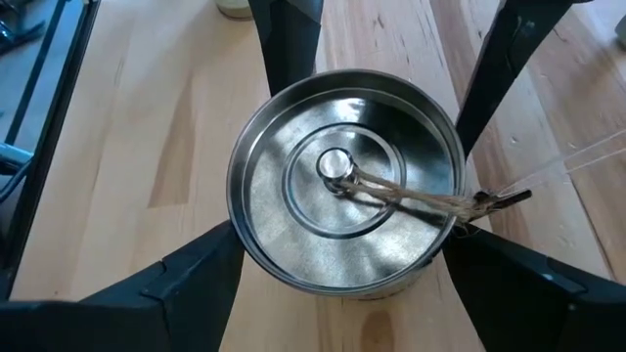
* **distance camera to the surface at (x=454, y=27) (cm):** 19
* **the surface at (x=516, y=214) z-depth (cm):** 14
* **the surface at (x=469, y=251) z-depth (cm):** 9
